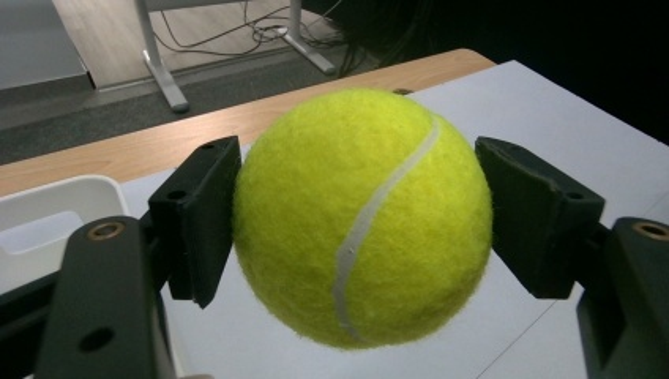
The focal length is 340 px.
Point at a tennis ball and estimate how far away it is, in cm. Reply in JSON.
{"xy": [363, 213], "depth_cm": 7.3}
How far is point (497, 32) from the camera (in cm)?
125.5
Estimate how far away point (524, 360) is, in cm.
25.4
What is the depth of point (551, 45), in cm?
106.6
